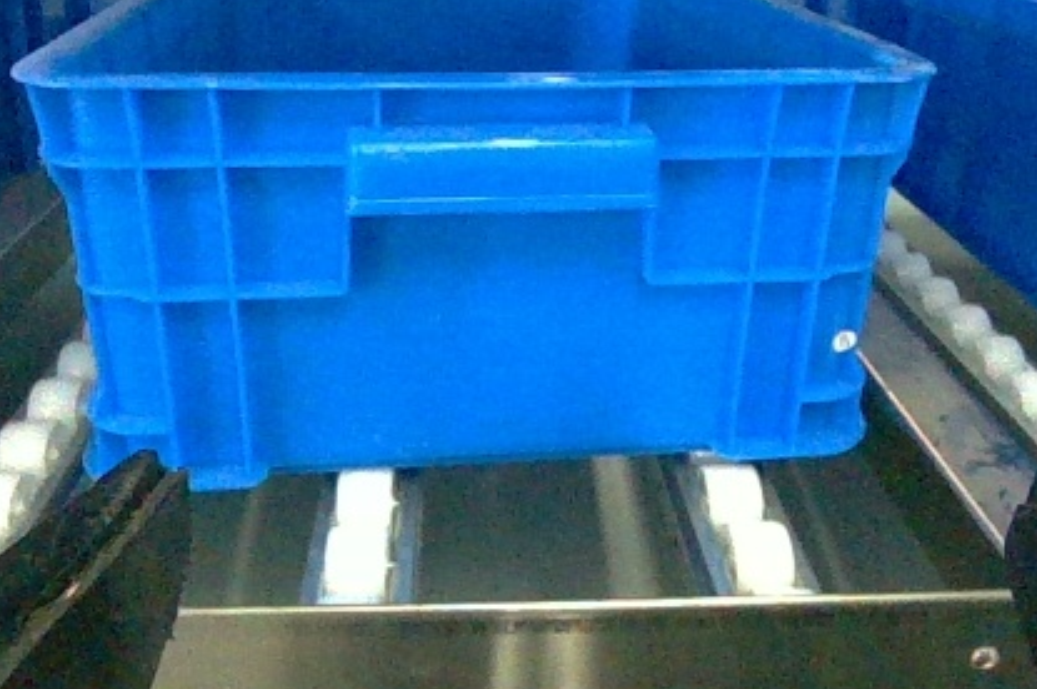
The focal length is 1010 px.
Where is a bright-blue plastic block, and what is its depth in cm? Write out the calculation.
Position in the image: (416, 205)
Edges: (74, 224), (887, 179)
Size in the image = √((887 − 74)² + (224 − 179)²) = 814 px
Actual size ≈ 28.9 cm
Distance from the camera = focal length × actual size ÷ size in the image = 1010 × 28.9 ÷ 814 = 35.9 cm
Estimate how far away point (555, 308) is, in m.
0.370
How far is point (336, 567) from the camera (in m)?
0.354
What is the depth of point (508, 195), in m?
0.331
